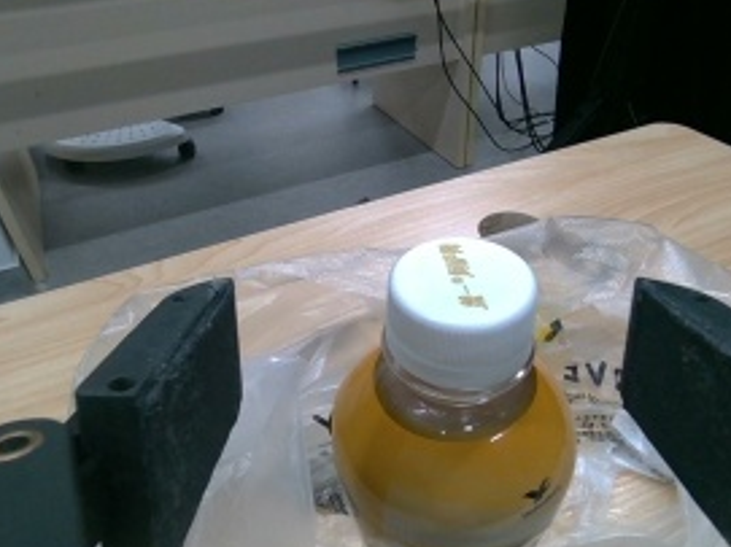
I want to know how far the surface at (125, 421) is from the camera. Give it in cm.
6.7
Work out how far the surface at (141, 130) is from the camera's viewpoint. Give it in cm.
174.0
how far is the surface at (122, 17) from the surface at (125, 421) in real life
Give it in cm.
130.2
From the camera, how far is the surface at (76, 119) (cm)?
123.9
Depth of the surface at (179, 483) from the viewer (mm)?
78
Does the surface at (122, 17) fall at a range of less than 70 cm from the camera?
No.
